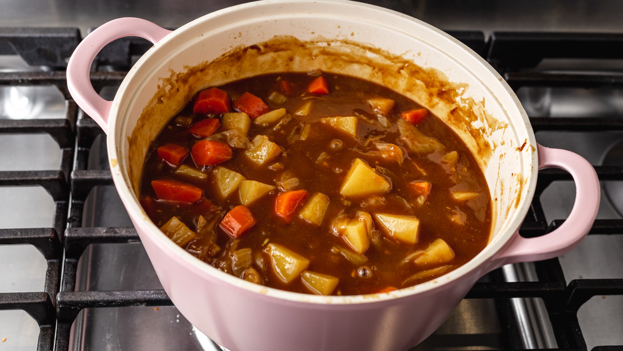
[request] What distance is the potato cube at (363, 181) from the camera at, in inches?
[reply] 19.8
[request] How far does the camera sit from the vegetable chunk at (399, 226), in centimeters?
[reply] 48.4
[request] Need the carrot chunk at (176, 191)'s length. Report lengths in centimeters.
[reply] 3.2
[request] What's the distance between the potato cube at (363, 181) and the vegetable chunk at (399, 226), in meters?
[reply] 0.040
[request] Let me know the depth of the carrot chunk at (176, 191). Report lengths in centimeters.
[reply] 49.0
